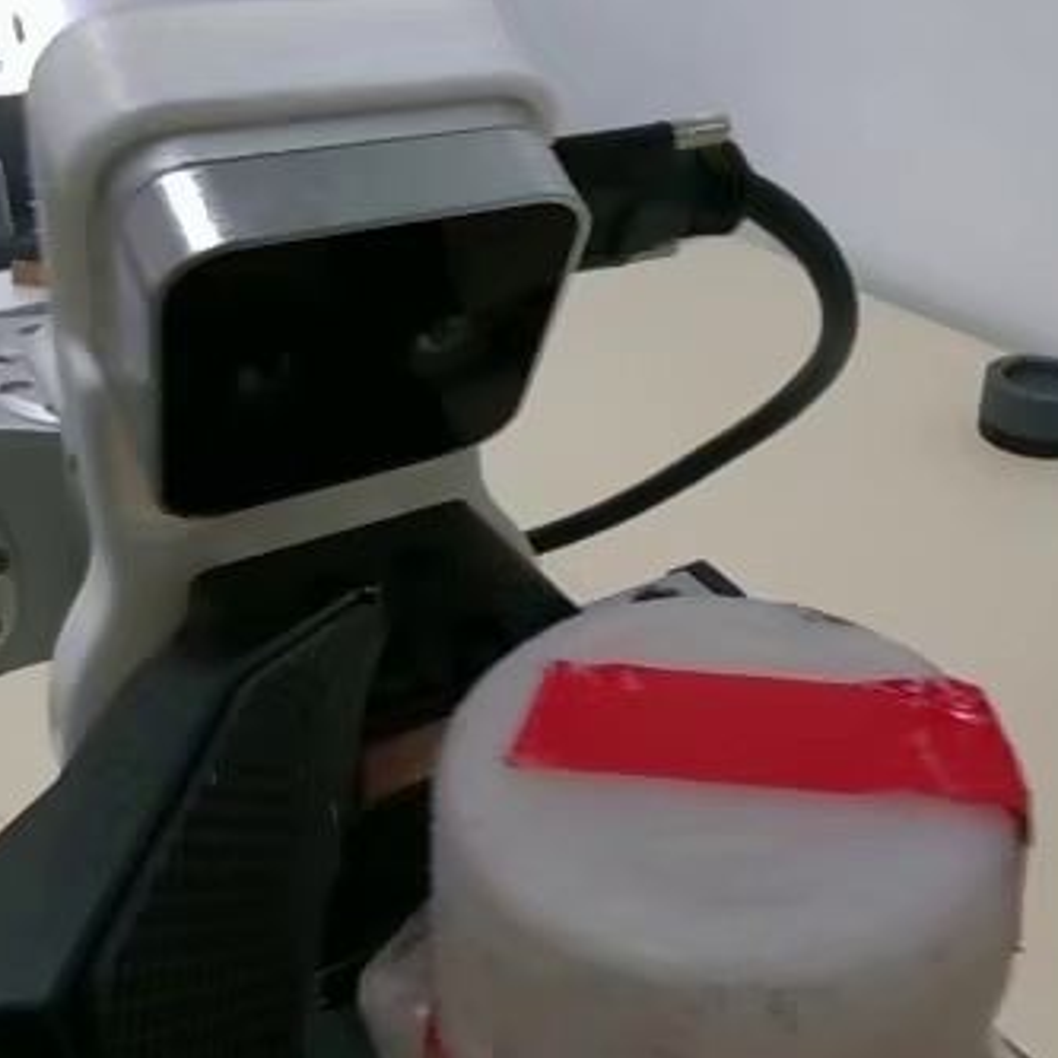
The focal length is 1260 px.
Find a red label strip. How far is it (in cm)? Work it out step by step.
Position in the image: (608, 719)
Endpoints: (537, 694), (1015, 762)
Size in the image = sqrt((1015 - 537)**2 + (762 - 694)**2) = 483 px
Physical size ~ 3.5 cm
Depth = focal length * physical size / size in the image = 1260 * 3.5 / 483 = 9.1 cm
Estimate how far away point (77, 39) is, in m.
0.108
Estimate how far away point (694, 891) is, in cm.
7.7
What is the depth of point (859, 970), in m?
0.076
